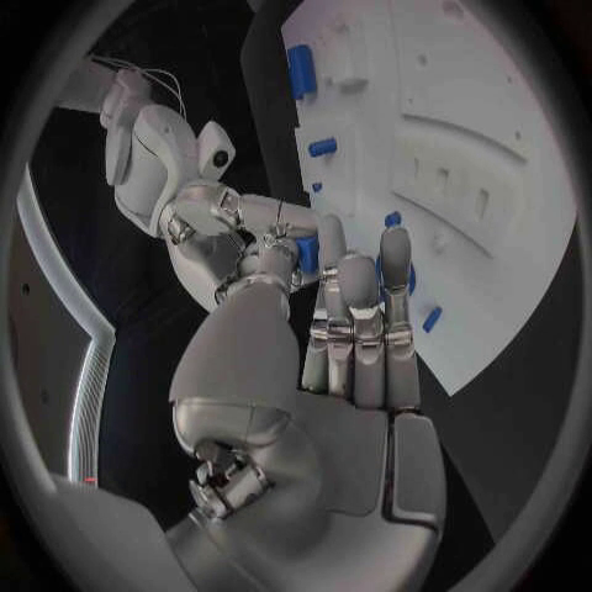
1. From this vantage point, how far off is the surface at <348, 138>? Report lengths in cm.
16.4 cm
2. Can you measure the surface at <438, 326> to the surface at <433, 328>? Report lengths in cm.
0.9 cm
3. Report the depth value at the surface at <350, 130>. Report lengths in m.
0.156 m
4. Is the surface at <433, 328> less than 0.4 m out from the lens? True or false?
True
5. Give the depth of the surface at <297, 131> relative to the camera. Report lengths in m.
0.246 m
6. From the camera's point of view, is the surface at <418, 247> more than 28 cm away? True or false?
False
